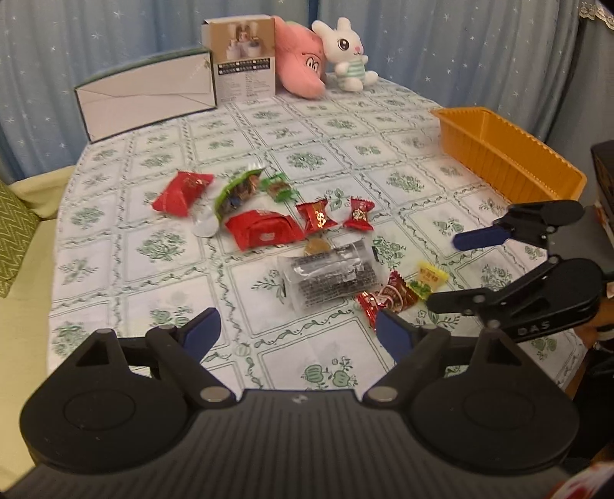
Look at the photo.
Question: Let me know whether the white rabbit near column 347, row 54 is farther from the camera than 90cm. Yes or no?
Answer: no

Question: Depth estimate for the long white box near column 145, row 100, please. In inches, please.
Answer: 17.1in

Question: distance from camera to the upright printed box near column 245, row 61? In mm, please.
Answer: 487mm

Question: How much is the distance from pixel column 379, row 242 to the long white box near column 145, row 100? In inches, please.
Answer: 18.9in

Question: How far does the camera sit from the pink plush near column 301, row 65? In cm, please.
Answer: 52.9cm

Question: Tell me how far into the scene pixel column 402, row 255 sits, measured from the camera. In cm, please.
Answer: 27.0cm

